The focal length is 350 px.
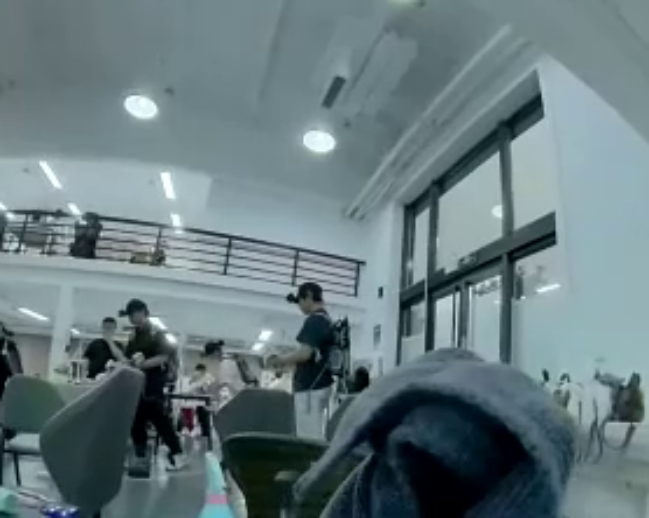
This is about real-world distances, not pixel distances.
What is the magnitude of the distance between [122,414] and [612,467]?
2404 mm

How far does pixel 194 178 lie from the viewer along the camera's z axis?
20.825ft

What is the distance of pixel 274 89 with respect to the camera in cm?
523.3

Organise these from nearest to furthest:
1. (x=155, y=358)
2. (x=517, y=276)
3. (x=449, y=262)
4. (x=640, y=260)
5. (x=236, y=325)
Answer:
1. (x=640, y=260)
2. (x=155, y=358)
3. (x=517, y=276)
4. (x=449, y=262)
5. (x=236, y=325)

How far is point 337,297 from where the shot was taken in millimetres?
6438

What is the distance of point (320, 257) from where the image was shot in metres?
6.688

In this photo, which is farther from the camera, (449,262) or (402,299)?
(402,299)

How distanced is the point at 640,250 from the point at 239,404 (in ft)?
9.405

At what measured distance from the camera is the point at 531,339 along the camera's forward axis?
315.4cm

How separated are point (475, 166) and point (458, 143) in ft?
1.297

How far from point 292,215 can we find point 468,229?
3.239 meters

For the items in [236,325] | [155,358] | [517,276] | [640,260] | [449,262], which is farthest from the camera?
[236,325]

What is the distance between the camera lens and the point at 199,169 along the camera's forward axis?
6.113 metres

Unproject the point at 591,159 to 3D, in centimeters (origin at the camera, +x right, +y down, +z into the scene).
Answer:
(224.5, -104.4, 268.6)

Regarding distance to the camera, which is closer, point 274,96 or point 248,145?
point 274,96

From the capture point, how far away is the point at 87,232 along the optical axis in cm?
559.8

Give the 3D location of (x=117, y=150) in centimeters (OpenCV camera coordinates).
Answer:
(-322.2, -183.0, 562.3)

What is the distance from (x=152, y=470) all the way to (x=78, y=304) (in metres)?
3.449

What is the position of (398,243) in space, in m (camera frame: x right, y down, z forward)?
(1.262, -0.293, 6.260)

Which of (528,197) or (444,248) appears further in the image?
(444,248)

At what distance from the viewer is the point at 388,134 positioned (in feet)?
19.177

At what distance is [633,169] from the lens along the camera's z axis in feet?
7.377

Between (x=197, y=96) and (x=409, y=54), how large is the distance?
9.837 ft
